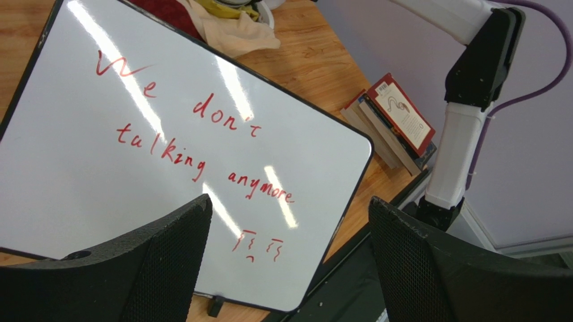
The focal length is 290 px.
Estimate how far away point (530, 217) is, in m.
0.740
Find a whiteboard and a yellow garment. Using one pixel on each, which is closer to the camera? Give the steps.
Whiteboard: at (148, 126), depth ≈ 33.4 cm
Yellow garment: at (229, 14), depth ≈ 53.8 cm
Comparison: 33.4 < 53.8
Closer: whiteboard
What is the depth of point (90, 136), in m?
0.316
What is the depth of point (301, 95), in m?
0.688
